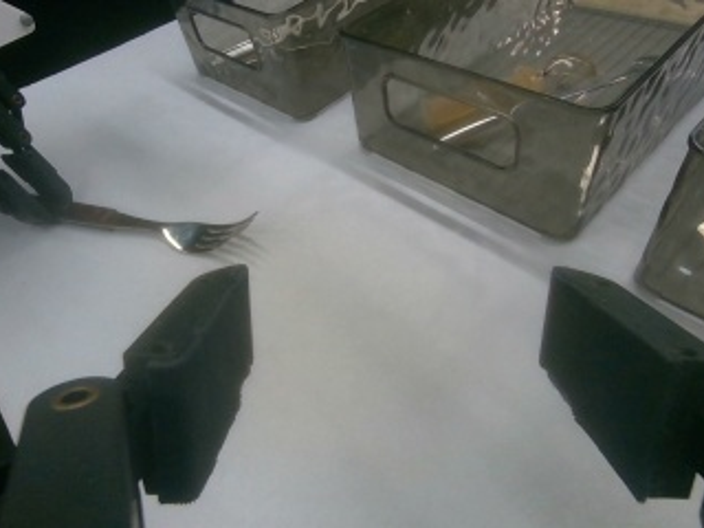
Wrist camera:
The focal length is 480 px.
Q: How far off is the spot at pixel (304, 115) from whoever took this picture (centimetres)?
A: 34.4 centimetres
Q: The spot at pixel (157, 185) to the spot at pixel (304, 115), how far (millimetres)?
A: 113 millimetres
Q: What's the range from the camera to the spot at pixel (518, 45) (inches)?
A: 14.7 inches
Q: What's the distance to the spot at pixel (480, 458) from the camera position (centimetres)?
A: 17.9 centimetres
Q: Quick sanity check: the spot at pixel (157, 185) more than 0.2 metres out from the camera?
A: yes
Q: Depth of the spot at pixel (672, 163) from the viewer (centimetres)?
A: 26.8 centimetres
